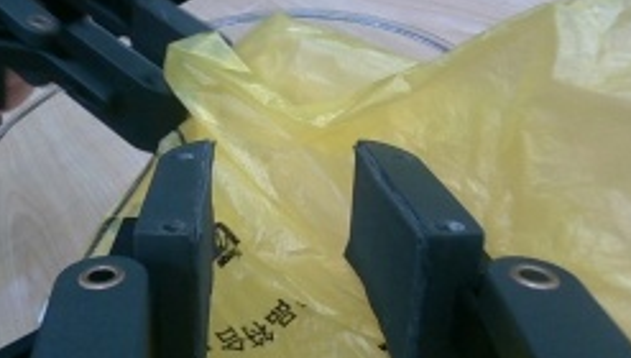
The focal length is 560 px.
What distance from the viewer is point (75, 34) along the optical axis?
0.15m

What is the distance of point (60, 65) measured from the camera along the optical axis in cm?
14.6

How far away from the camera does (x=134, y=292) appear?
64 mm

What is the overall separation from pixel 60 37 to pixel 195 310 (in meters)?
0.11

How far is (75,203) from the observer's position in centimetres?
37.8

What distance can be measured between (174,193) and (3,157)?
1.393 ft

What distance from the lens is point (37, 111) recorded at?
1.534 feet

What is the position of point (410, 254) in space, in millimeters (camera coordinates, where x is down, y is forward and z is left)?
(10, 79, -12)

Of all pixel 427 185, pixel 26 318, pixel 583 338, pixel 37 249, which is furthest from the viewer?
pixel 37 249

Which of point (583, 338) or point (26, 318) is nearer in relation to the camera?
point (583, 338)

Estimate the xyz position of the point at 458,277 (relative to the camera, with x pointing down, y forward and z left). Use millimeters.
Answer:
(13, 78, -19)

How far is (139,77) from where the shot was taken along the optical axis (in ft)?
0.48

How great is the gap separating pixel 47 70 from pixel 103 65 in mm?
18

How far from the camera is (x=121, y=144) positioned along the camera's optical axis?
1.351ft

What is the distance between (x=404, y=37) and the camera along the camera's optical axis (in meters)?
0.43

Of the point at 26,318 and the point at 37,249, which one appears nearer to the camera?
the point at 26,318

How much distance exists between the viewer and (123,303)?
62 mm

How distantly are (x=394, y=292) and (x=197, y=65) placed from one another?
0.288 feet

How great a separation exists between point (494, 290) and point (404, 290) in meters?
0.01

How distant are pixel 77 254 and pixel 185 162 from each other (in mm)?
289

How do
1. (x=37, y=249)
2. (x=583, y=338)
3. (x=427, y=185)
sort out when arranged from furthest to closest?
(x=37, y=249) → (x=427, y=185) → (x=583, y=338)

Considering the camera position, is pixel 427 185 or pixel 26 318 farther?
pixel 26 318

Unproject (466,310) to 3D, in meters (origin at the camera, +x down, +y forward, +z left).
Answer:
(0.017, 0.077, -0.019)
